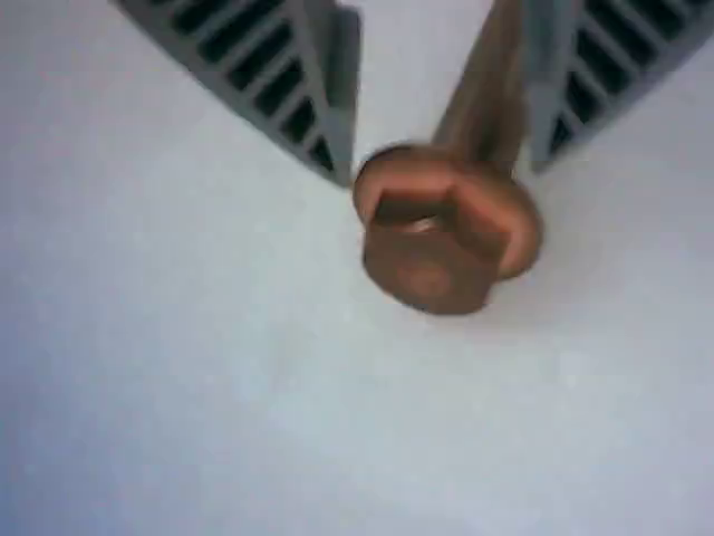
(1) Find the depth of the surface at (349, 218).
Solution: around 13.6cm
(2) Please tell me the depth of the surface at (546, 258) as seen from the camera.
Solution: around 13.9cm
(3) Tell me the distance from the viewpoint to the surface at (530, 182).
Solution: around 13.0cm
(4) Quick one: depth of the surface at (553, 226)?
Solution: around 13.5cm
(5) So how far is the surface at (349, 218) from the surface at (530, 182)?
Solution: around 4.8cm
